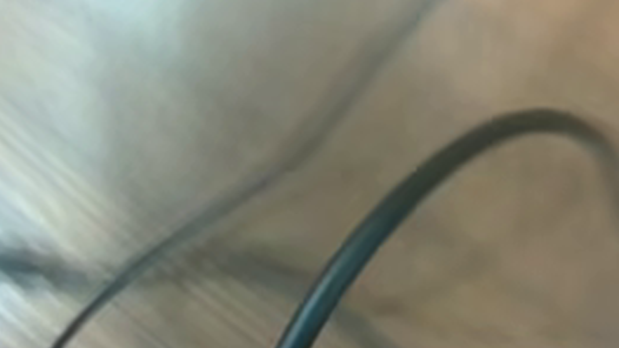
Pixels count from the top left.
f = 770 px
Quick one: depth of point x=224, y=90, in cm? Point x=224, y=90 sits about 26.5 cm away.
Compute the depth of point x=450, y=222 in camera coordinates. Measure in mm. Roughly 246 mm.
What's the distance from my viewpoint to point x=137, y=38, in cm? 27.4 cm from the camera.
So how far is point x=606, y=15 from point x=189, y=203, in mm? ~148 mm
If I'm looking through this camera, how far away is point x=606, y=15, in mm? Roughly 237 mm from the viewpoint.
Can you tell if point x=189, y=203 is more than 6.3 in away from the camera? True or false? true
